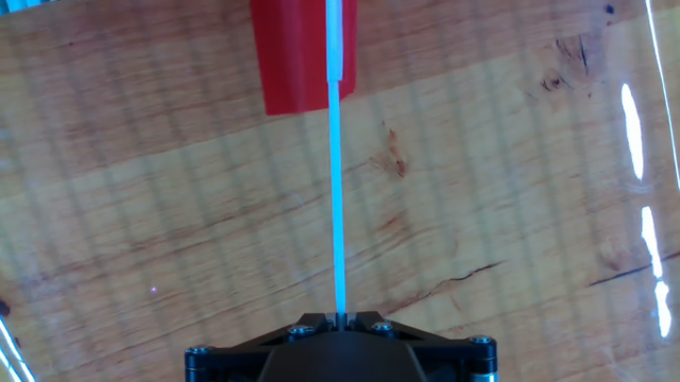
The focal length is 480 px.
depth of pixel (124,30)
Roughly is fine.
Roughly 0.46 m.

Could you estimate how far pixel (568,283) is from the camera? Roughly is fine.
Roughly 0.54 m.

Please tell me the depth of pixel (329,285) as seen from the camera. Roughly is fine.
Roughly 0.52 m.

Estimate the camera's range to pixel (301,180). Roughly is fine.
Roughly 0.50 m.

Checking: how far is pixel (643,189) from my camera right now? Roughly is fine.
Roughly 0.53 m.

